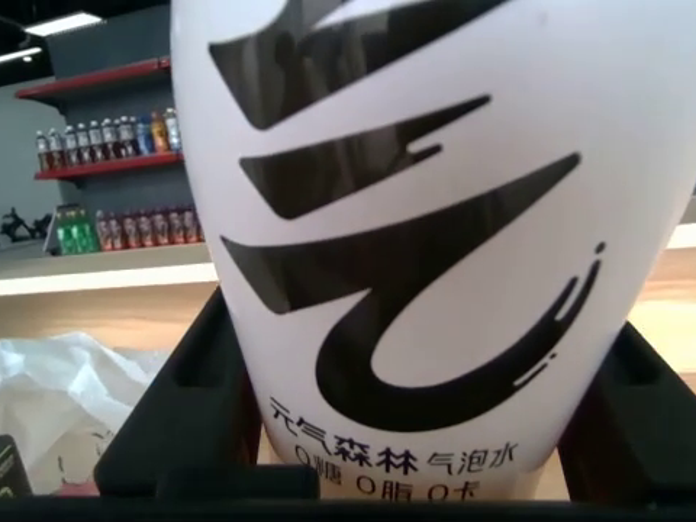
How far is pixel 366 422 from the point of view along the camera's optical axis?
70mm

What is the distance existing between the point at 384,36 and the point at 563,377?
0.173 feet

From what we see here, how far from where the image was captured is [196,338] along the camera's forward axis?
0.093m

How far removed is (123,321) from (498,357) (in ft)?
2.292

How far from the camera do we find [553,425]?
75 mm

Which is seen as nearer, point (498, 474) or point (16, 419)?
point (498, 474)

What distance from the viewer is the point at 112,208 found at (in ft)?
6.801

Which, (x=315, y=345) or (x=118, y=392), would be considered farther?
(x=118, y=392)

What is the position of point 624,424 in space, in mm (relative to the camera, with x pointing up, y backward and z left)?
(-25, -71, -43)

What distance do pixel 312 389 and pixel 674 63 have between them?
0.195ft

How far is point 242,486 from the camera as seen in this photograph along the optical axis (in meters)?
0.061

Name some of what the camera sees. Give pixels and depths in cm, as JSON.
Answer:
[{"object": "bottle", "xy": [454, 248], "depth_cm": 5.4}, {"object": "bag", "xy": [34, 392], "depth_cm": 38.0}]

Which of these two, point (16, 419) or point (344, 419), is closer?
point (344, 419)

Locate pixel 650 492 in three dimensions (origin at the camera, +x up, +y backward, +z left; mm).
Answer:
(-31, -62, -41)

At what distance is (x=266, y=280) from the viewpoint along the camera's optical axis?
0.204 feet

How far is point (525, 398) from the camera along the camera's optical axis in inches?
2.66

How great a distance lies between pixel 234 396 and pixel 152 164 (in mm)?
2044

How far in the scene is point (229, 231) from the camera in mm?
62
